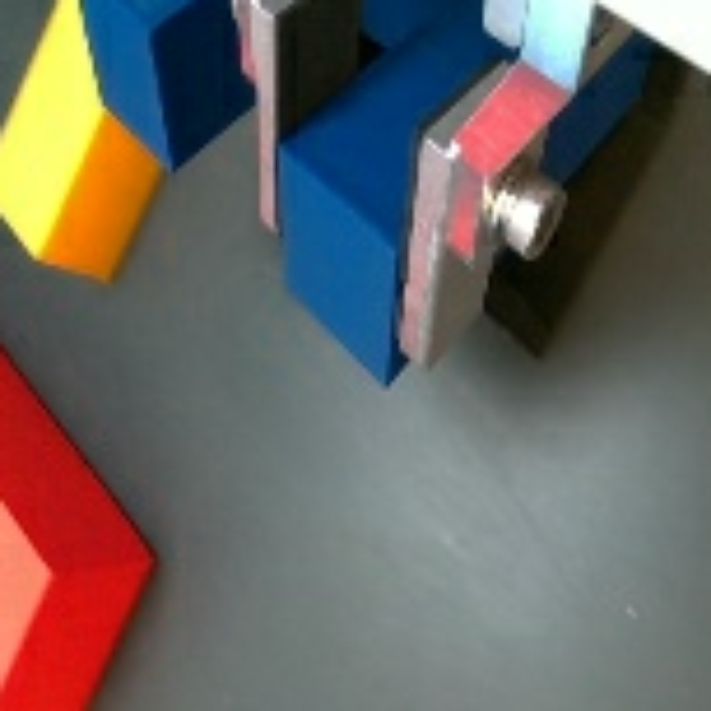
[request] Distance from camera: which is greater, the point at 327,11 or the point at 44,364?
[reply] The point at 44,364.
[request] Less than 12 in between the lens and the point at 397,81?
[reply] Yep.
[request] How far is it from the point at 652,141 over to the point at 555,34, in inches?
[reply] Approx. 4.2 in.
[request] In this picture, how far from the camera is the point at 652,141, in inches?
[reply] Approx. 8.0 in.
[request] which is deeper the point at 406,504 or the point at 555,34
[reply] The point at 406,504.
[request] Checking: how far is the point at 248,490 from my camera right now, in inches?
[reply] Approx. 9.7 in.
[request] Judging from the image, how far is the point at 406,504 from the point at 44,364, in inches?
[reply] Approx. 6.2 in.
